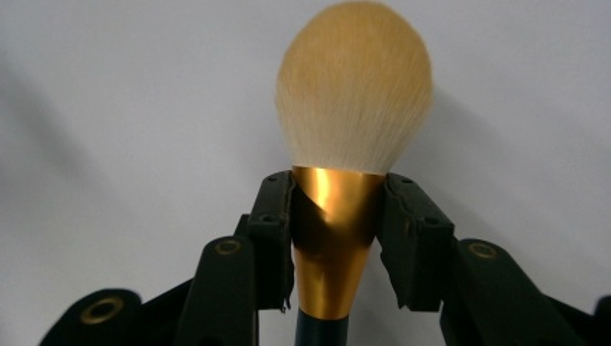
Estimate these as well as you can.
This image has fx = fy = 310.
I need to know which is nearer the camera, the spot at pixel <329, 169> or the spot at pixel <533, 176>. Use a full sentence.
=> Checking the spot at pixel <329, 169> against the spot at pixel <533, 176>, the one with less depth is the spot at pixel <329, 169>.
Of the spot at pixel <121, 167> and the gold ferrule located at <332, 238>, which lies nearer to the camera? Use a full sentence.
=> Between the spot at pixel <121, 167> and the gold ferrule located at <332, 238>, the one closer to the camera is the gold ferrule located at <332, 238>.
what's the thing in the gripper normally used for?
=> applying makeup powder
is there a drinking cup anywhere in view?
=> no, no cup in view
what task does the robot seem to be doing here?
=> It seems to be gripping and holding a makeup brush.
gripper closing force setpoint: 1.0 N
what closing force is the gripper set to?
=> The gripper closing force is set to 1.0 N.
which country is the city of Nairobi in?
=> Nairobi is in Kenya.
